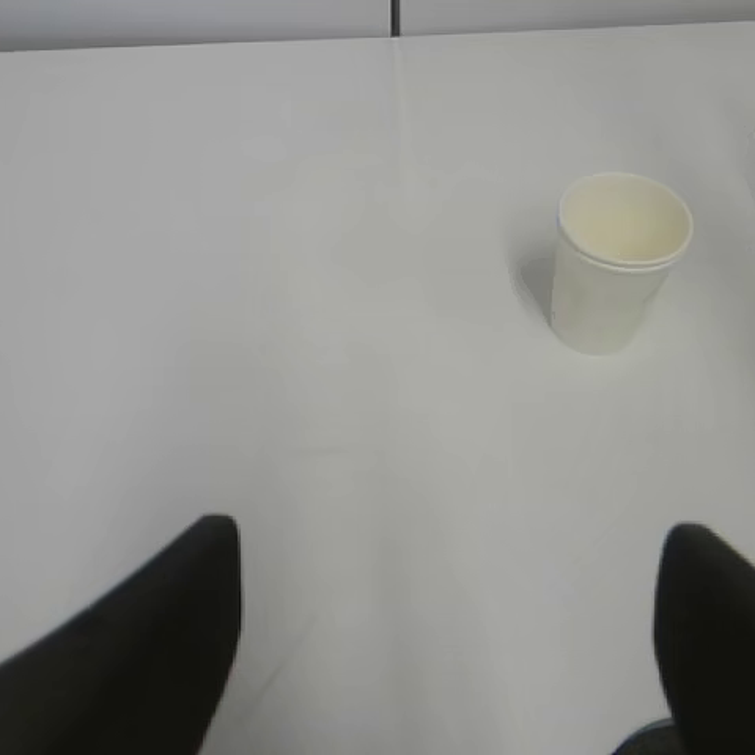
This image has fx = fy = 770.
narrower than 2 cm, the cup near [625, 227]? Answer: no
